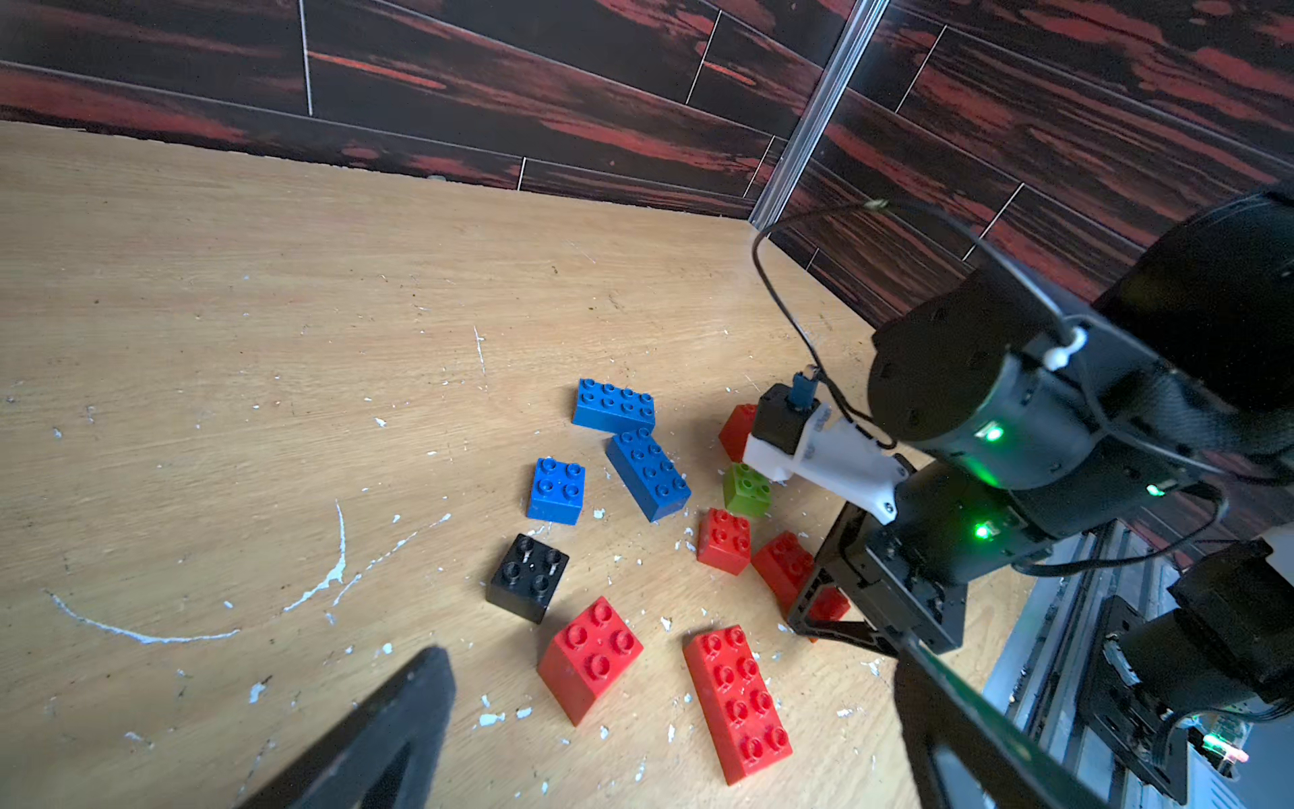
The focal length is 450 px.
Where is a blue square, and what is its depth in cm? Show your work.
Location: (557, 490)
Opposite edges: (531, 486), (584, 495)
Apparent size = sqrt((584 - 531)**2 + (495 - 486)**2) = 54 px
True size ~ 3.2 cm
Distance = focal length * true size / apparent size = 450 * 3.2 / 54 = 26.7 cm
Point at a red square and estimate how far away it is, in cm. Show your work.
Location: (591, 655)
Opposite edges: (552, 692), (628, 627)
Apparent size = sqrt((628 - 552)**2 + (692 - 627)**2) = 100 px
True size ~ 4.7 cm
Distance = focal length * true size / apparent size = 450 * 4.7 / 100 = 21.1 cm
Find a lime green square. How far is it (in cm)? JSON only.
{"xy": [746, 487], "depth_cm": 34.1}
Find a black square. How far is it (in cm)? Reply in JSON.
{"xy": [527, 574], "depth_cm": 23.7}
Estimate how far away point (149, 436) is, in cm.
23.1
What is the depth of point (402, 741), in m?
0.08
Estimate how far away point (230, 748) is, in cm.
17.0
